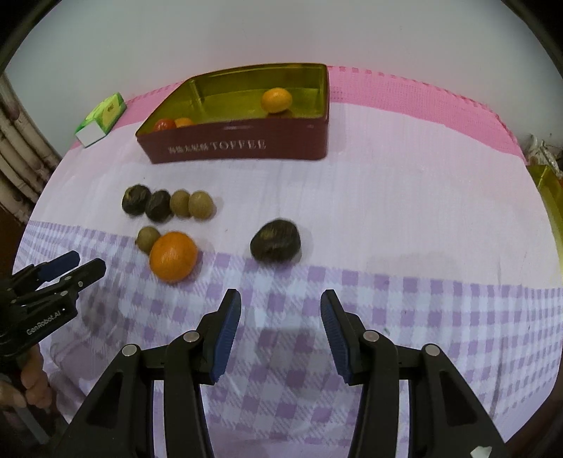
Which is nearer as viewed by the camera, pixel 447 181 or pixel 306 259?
pixel 306 259

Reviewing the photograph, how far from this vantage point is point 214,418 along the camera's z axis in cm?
12.0

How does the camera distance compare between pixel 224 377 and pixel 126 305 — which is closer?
pixel 224 377

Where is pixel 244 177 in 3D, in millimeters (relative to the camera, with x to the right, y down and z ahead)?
(-38, -63, 217)

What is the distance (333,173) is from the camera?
20.7cm

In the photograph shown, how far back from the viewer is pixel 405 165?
20.6 centimetres

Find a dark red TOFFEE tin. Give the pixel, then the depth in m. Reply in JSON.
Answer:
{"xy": [246, 148], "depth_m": 0.214}

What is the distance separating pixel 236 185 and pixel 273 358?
0.161m

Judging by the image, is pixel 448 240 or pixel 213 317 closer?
pixel 213 317

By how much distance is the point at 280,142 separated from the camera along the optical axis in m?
0.201

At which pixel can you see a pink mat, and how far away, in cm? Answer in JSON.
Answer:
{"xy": [422, 95], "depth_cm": 27.5}

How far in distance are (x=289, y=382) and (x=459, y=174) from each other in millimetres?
292

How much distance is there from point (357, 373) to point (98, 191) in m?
0.390

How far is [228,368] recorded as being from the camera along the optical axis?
0.139 m

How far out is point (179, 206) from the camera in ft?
0.619

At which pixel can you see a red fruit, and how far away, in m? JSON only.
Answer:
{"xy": [164, 124], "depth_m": 0.206}

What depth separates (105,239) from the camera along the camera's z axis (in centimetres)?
20.5

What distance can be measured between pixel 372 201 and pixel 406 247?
5.3 cm

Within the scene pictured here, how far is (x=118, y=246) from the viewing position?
198mm

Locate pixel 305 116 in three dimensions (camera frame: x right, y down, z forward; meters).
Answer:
(0.033, -0.161, 0.256)
